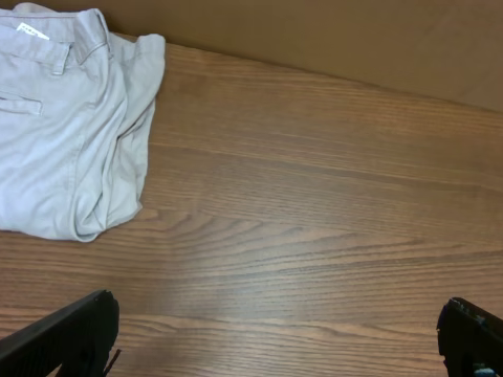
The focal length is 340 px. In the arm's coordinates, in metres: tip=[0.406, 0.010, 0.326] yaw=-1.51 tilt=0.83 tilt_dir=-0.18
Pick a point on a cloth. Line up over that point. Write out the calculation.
Cloth: at (50, 97)
Where the gripper would land: (208, 310)
Gap right in the image ≈ -0.205 m
Gap up in the image ≈ 0.235 m
Image right, in the arm's axes = (cos(yaw), sin(yaw)) = (cos(-1.51), sin(-1.51)) = (0.061, -0.998)
Image up, in the arm's axes = (-sin(yaw), cos(yaw)) = (0.998, 0.061)
Move = gap right × image right + gap up × image up = -0.205 × (0.061, -0.998) + 0.235 × (0.998, 0.061) = (0.222, 0.219) m
New position = tip + move = (0.406, 0.010) + (0.222, 0.219) = (0.628, 0.229) m
Length of the move = √(0.222² + 0.219²) = 0.312 m
Lined up to begin with (within 0.02 m)? 0.312 ≥ 0.02, so no
